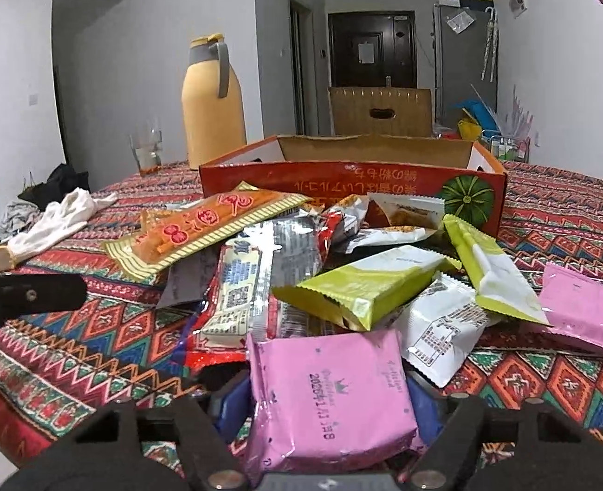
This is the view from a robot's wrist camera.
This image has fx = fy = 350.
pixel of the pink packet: [333, 402]
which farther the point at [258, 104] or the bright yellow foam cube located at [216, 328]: bright yellow foam cube not found
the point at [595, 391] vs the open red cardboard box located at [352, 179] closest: point at [595, 391]
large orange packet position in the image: [207, 233]
